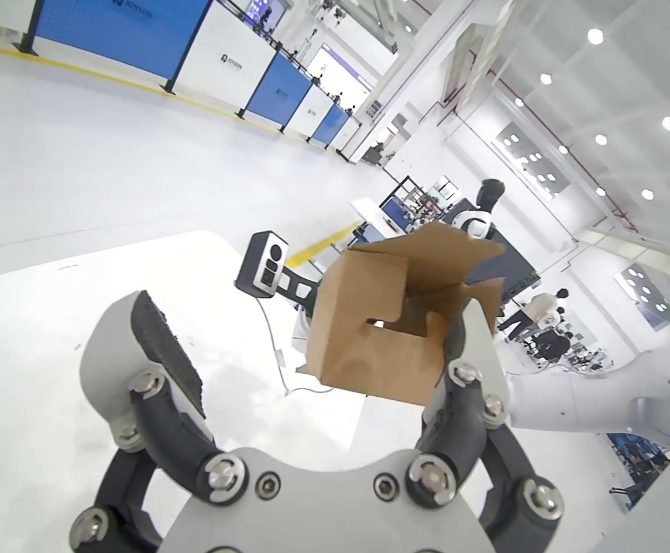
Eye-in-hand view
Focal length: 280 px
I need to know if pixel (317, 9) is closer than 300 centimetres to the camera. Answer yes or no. No.
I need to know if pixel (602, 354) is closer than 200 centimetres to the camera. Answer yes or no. No.
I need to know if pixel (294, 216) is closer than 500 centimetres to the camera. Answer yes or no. Yes.
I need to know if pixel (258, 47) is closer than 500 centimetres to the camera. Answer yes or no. Yes.
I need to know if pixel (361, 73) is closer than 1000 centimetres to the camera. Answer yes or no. Yes.
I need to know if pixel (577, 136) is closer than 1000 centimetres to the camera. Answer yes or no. Yes.
